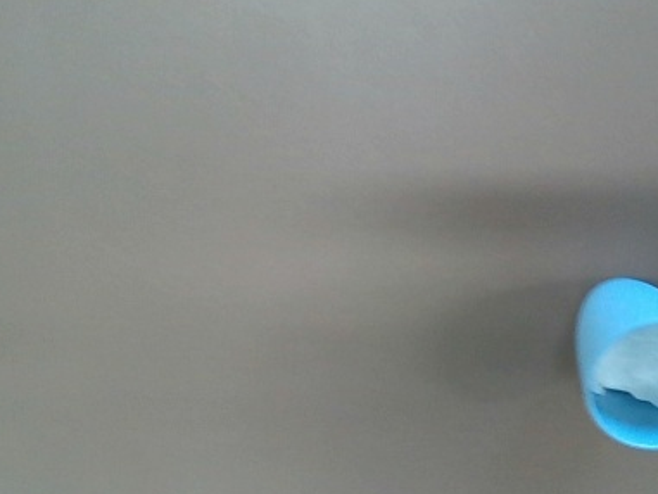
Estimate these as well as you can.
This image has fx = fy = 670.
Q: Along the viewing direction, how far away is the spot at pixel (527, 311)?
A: 43.8 centimetres
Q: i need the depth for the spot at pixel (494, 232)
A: 42.7 centimetres
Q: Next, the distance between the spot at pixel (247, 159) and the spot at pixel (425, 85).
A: 12.3 centimetres
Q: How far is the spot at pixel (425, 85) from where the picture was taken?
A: 41.1 centimetres
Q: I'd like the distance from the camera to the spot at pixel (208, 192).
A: 45.8 centimetres
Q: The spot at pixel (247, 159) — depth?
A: 44.6 centimetres
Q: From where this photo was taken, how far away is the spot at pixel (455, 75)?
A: 40.6 centimetres
